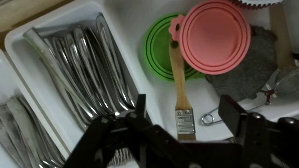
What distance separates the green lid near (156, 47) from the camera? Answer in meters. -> 0.231 m
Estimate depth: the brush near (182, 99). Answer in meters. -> 0.214 m
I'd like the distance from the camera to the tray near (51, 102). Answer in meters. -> 0.225 m
